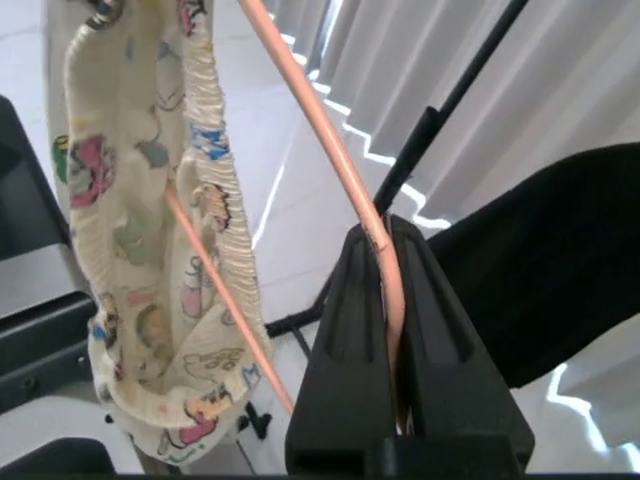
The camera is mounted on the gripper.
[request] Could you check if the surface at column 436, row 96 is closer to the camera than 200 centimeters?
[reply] Yes.
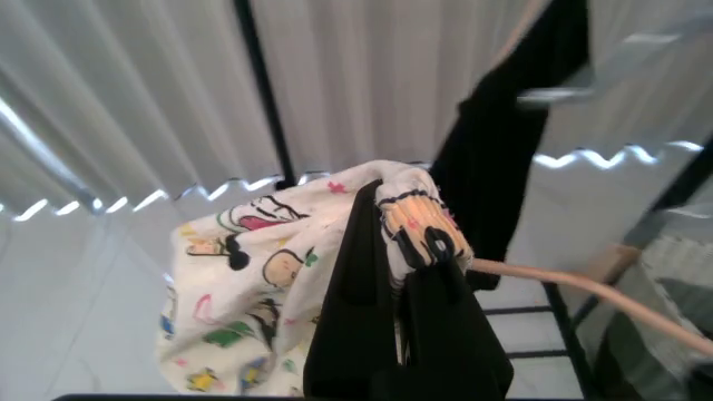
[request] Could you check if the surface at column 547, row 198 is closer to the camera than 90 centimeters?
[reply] No.
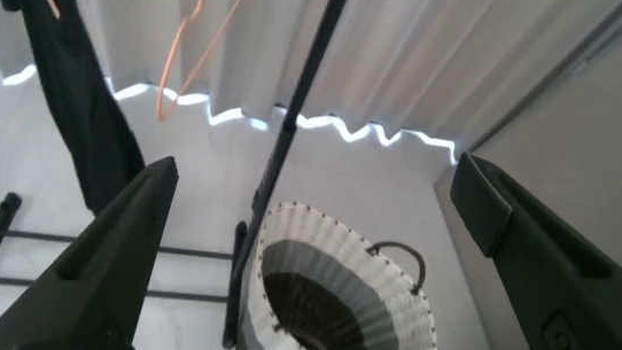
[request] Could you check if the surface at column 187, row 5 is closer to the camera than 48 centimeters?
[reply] No.
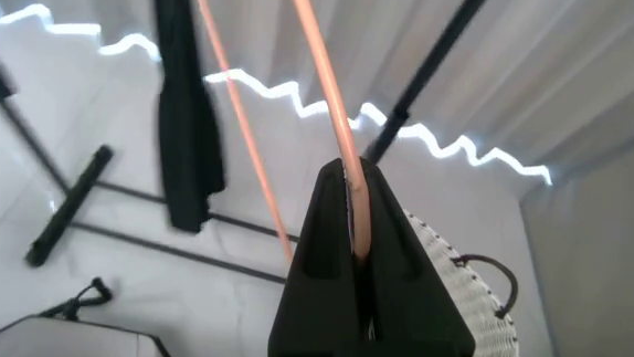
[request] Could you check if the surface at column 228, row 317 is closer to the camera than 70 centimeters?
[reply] No.
